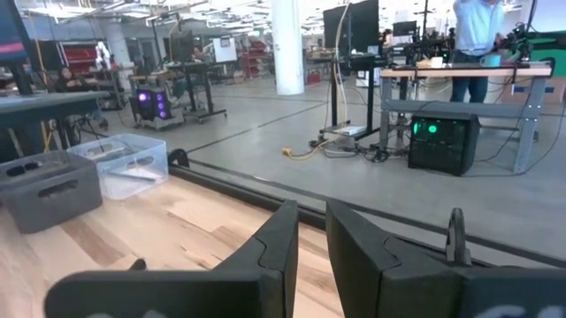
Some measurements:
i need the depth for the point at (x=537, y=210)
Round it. Looks like 1.9 meters.
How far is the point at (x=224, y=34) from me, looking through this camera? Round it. The depth is 4.8 meters.
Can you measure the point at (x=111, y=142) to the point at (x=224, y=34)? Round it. They're about 4.7 meters apart.
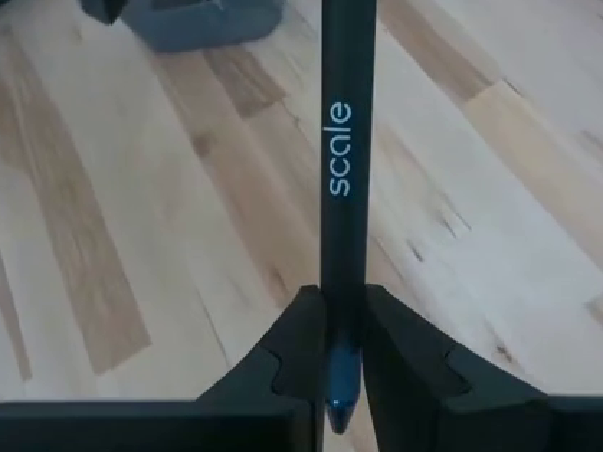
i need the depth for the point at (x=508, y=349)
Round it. Looks like 0.3 meters.
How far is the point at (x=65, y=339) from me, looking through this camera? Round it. The depth is 0.3 meters.
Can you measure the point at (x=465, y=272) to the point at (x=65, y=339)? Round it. They're about 0.3 meters apart.
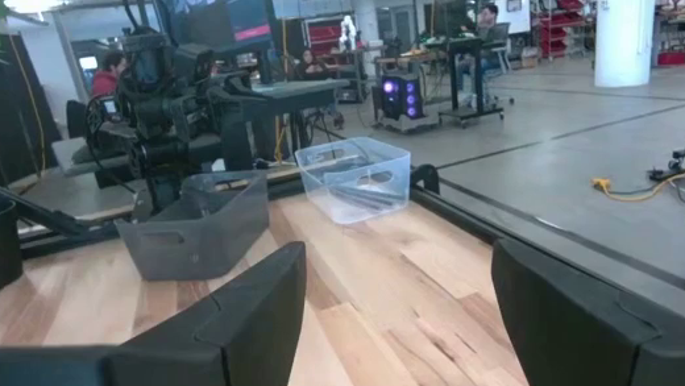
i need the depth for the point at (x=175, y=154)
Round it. Looks like 0.7 meters.
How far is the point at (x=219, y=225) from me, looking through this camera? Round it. The depth is 0.5 meters.
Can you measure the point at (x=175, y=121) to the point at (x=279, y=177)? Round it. They're about 0.3 meters apart.
